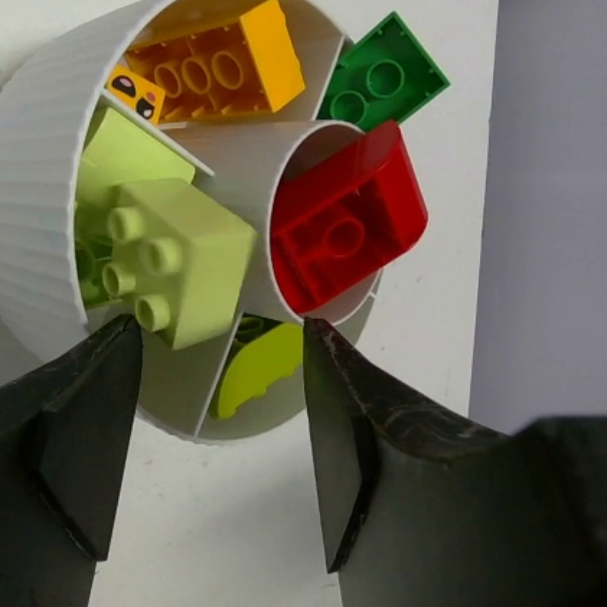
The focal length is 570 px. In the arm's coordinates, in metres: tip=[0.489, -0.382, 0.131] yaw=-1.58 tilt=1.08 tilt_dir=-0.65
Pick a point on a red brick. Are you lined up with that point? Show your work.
Red brick: at (349, 218)
Going straight down, the gripper lands at: (218, 329)
Gap right in the picture: about 0.036 m
Gap up in the picture: about 0.029 m
Picture right, in the arm's axes = (cos(yaw), sin(yaw)) = (cos(-1.58), sin(-1.58)) = (-0.009, -1.000)
Picture up, in the arm's axes = (-sin(yaw), cos(yaw)) = (1.000, -0.009)
Move = gap right * picture right + gap up * picture up = 0.036 * (-0.009, -1.000) + 0.029 * (1.000, -0.009) = (0.029, -0.036) m
Goal = tip + move = (0.489, -0.382) + (0.029, -0.036) = (0.518, -0.418) m
Distance to move = sqrt(0.029^2 + (-0.036)^2) = 0.046 m
Lined up (within 0.02 m)? 0.046 >= 0.02, so no
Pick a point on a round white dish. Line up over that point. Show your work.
Round white dish: at (20, 204)
Going straight down, the gripper lands at: (218, 329)
Gap right in the picture: about -0.032 m
Gap up in the picture: about 0.034 m
Picture right, in the arm's axes = (cos(yaw), sin(yaw)) = (cos(-1.58), sin(-1.58)) = (-0.009, -1.000)
Picture up, in the arm's axes = (-sin(yaw), cos(yaw)) = (1.000, -0.009)
Move = gap right * picture right + gap up * picture up = -0.032 * (-0.009, -1.000) + 0.034 * (1.000, -0.009) = (0.034, 0.032) m
Goal = tip + move = (0.489, -0.382) + (0.034, 0.032) = (0.523, -0.350) m
Distance to move = sqrt(0.034^2 + 0.032^2) = 0.047 m
Lined up before the move (within 0.02 m)? 0.047 >= 0.02, so no
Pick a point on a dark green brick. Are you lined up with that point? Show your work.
Dark green brick: at (384, 74)
Going straight down, the gripper lands at: (218, 329)
Gap right in the picture: about 0.079 m
Gap up in the picture: about 0.080 m
Picture right, in the arm's axes = (cos(yaw), sin(yaw)) = (cos(-1.58), sin(-1.58)) = (-0.009, -1.000)
Picture up, in the arm's axes = (-sin(yaw), cos(yaw)) = (1.000, -0.009)
Move = gap right * picture right + gap up * picture up = 0.079 * (-0.009, -1.000) + 0.080 * (1.000, -0.009) = (0.079, -0.080) m
Goal = tip + move = (0.489, -0.382) + (0.079, -0.080) = (0.568, -0.462) m
Distance to move = sqrt(0.079^2 + (-0.080)^2) = 0.112 m
Lined up (within 0.02 m)? 0.112 >= 0.02, so no
